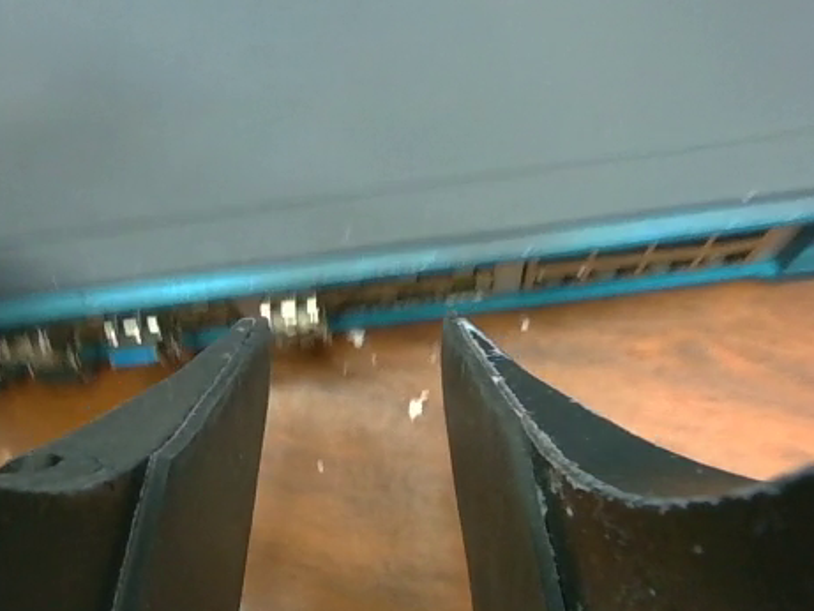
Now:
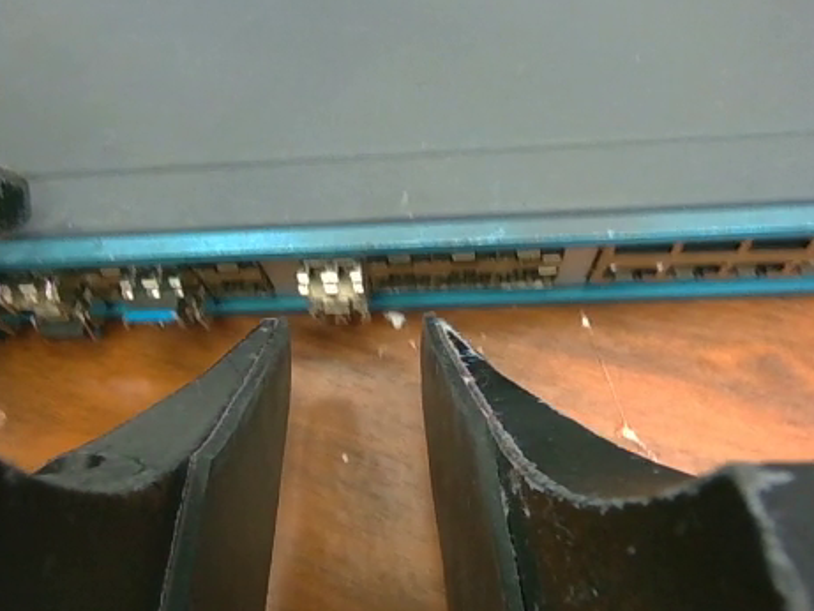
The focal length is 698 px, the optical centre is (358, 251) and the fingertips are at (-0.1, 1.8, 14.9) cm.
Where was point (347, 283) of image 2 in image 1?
[304, 313]
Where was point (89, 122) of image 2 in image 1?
[62, 186]
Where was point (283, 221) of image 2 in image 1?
[242, 261]
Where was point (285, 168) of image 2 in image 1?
[241, 213]
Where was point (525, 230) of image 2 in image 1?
[456, 251]
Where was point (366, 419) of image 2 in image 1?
[336, 430]
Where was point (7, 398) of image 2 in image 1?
[12, 440]
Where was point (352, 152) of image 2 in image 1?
[299, 194]
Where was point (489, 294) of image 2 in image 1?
[437, 308]
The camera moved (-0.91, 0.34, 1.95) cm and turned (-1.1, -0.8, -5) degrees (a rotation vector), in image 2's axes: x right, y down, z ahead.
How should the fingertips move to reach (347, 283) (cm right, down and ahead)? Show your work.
Match in image 1: (304, 313)
Lens distortion: small
Corrected for the turn = (304, 313) rotated by (1.1, 0.8, 5) degrees = (309, 295)
Shift in x = 309 - 347 = -38 px
Pixels from centre = 309 - 358 = -49 px
Depth = (focal length * move right - pixels from centre * move ahead) / shift = (698 * (-0.91) - (-49) * 1.95) / (-38) = (-635.18 - (-95.55)) / (-38) = -539.63 / (-38) = 14.2 cm
Right of the camera = (x - centre x) * depth / focal length = (347 - 358) * 14.2 / 698 = -0.2 cm
Down from the camera = (y - centre y) * depth / focal length = (283 - 251) * 14.2 / 698 = 0.7 cm
From the fingertips = (right, down, depth) - fingertips = (-0.2, 0.7, 14.2) - (-0.1, 1.8, 14.9) = (-0.1, -1.1, -0.7) cm
Between the fingers? maybe
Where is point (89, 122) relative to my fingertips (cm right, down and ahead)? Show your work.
Match in image 1: (62, 186)
Lens distortion: small
Corrected for the turn = (62, 186) rotated by (1.1, 0.8, 5) degrees = (80, 148)
Shift in y = 148 - 122 = 26 px
Pixels from centre = 148 - 251 = -103 px
Depth = (focal length * move down - pixels from centre * move ahead) / shift = (698 * 0.34 - (-103) * 1.95) / 26 = (237.32 - (-200.85)) / 26 = 438.17 / 26 = 16.9 cm
Right of the camera = (x - centre x) * depth / focal length = (89 - 358) * 16.9 / 698 = -6.5 cm
Down from the camera = (y - centre y) * depth / focal length = (122 - 251) * 16.9 / 698 = -3.1 cm
From the fingertips = (right, down, depth) - fingertips = (-6.5, -3.1, 16.9) - (-0.1, 1.8, 14.9) = (-6.4, -4.9, 2.0) cm
Between the fingers? no
